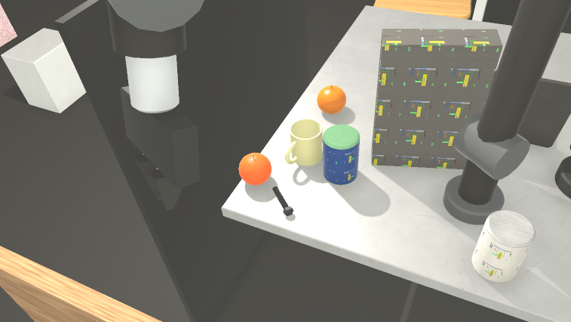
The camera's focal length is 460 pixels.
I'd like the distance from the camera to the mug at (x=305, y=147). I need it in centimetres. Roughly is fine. It's roughly 97 cm from the lens.
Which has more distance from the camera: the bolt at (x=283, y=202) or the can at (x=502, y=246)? The bolt.
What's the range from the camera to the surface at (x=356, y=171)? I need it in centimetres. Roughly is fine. Roughly 95 cm.
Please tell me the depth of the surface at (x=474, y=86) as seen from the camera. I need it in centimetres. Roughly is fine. Depth: 83 cm.
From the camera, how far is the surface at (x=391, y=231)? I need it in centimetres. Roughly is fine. Close to 87 cm.
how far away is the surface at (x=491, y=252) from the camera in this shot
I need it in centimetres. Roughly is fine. About 73 cm.
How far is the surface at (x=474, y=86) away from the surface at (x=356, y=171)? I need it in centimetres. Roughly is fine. I'd say 28 cm.
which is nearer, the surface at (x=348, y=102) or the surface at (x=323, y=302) The surface at (x=348, y=102) is closer.
